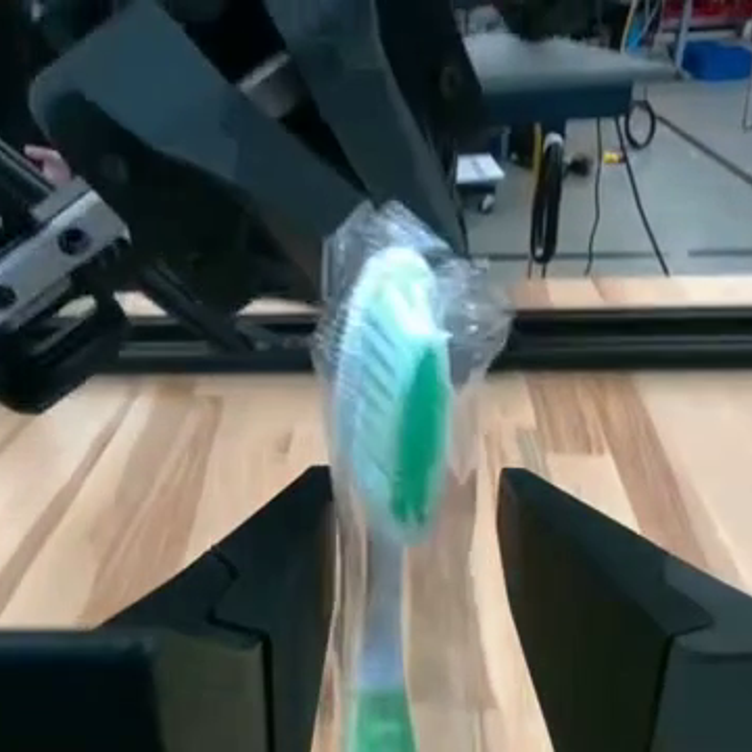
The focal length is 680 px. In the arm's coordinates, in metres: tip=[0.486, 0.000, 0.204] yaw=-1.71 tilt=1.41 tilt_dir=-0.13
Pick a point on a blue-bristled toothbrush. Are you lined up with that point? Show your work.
Blue-bristled toothbrush: pixel (391, 356)
Where the gripper would land if lowered straight down: (418, 493)
Offset right in the image ≈ -0.004 m
Offset up in the image ≈ -0.021 m (measured in the arm's xy plane; from this camera angle, the point appears above the landing spot)
Image right, in the arm's axes = (cos(yaw), sin(yaw)) = (cos(-1.71), sin(-1.71)) = (-0.139, -0.990)
Image up, in the arm's axes = (-sin(yaw), cos(yaw)) = (0.990, -0.139)
Move = offset right × image right + offset up × image up = -0.004 × (-0.139, -0.990) + (-0.021) × (0.990, -0.139) = (-0.020, 0.007) m
New position = tip + move = (0.486, 0.000) + (-0.020, 0.007) = (0.466, 0.007) m
Distance to move = √((-0.020)² + 0.007²) = 0.021 m
Lined up (within 0.02 m)? 0.021 ≥ 0.02, so no
